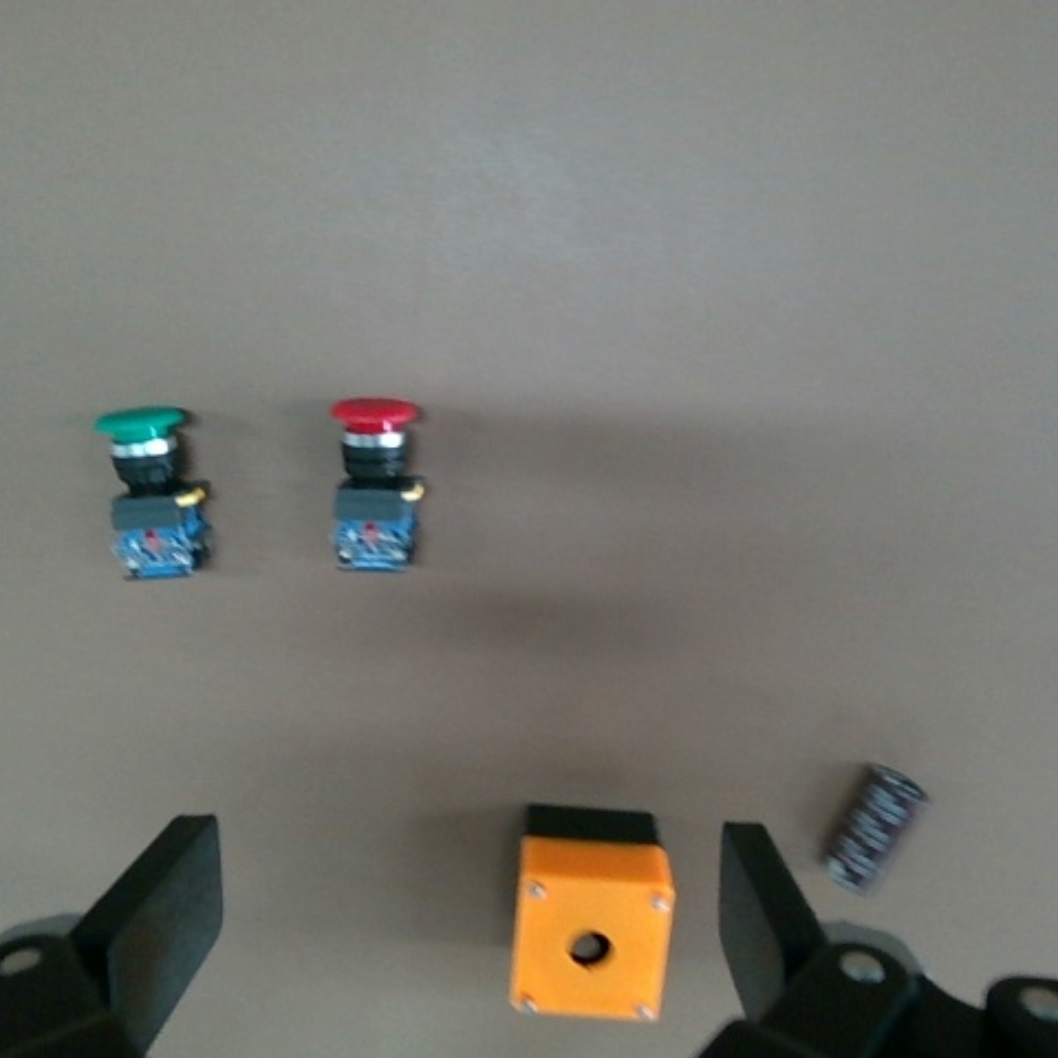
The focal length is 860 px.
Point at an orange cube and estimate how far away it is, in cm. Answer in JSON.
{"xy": [591, 909], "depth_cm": 40.8}
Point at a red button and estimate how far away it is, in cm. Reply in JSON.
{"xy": [378, 474], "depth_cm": 39.2}
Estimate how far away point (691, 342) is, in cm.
40.0
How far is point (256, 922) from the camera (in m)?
0.487
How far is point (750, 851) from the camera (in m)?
0.133
